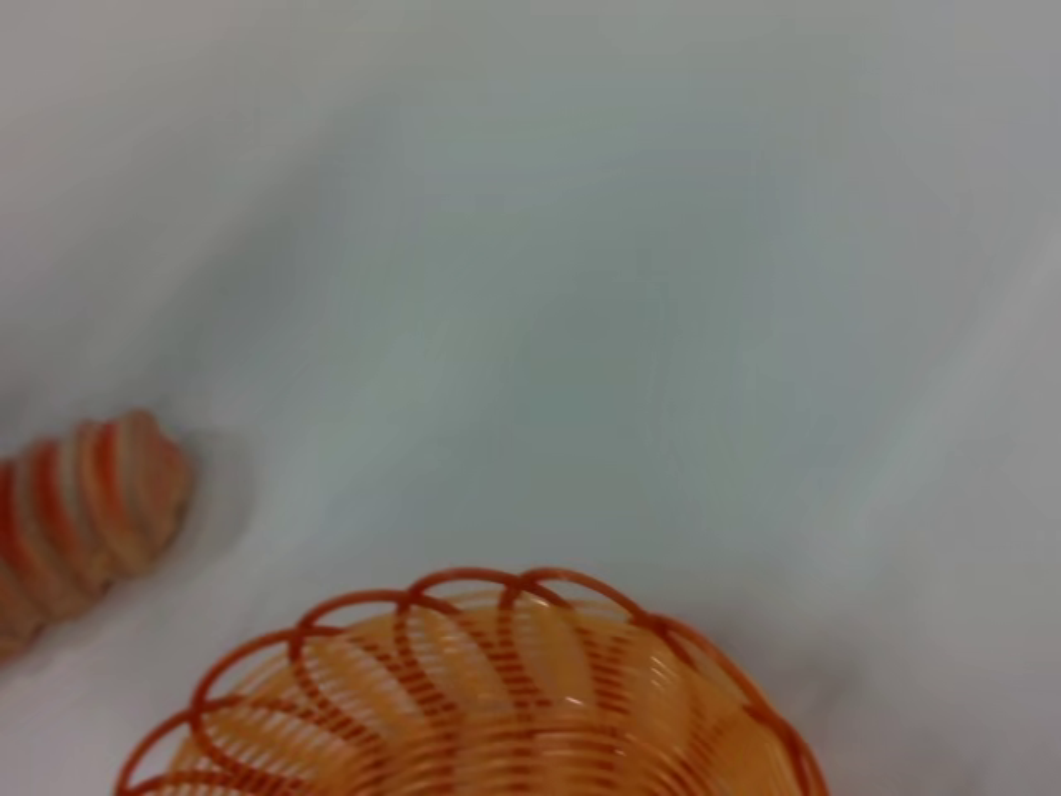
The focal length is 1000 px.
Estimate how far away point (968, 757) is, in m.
0.242
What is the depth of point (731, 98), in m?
0.366
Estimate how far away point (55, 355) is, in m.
0.417
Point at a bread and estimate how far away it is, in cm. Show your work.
Position in the image: (73, 506)
Edge pixels: (22, 450), (112, 585)
Size in pixels = sqrt((112 - 22)^2 + (585 - 450)^2) = 162 px
Actual size: about 5.6 cm
Depth = focal length * actual size / size in pixels = 1000 * 5.6 / 162 = 34.6 cm
